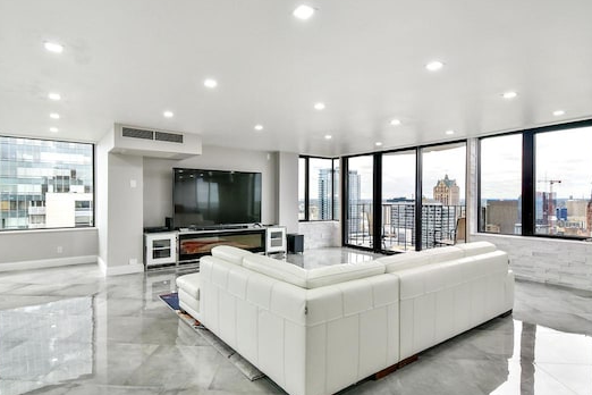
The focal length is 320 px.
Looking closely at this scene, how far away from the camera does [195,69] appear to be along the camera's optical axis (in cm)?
287

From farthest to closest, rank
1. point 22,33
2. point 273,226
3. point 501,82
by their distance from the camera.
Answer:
point 273,226
point 501,82
point 22,33

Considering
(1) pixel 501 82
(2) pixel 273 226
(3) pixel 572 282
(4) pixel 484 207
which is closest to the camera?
(1) pixel 501 82

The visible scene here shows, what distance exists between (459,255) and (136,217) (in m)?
4.96

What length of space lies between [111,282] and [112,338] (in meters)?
2.28

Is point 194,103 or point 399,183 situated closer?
point 194,103

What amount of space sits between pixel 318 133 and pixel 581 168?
393 centimetres

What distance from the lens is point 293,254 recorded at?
24.5 ft

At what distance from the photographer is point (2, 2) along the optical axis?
6.01 feet

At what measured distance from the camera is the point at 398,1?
6.39ft

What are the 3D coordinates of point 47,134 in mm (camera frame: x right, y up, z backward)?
(-4466, 1124, -5551)

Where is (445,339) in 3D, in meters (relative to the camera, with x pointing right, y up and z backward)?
(1.27, -1.23, -2.82)

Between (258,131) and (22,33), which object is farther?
(258,131)

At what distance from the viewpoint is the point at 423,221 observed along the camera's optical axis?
6.93 metres

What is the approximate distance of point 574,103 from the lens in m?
4.06

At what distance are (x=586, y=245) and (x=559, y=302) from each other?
3.92 feet

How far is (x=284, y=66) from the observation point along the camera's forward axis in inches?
111

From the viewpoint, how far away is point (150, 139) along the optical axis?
5032mm

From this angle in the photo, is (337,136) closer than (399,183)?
Yes

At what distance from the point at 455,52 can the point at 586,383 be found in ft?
8.40

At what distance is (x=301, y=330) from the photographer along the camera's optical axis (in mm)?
1822

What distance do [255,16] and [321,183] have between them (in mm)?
6783

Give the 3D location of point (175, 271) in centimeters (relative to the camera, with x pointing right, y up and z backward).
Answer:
(-213, -131, -550)
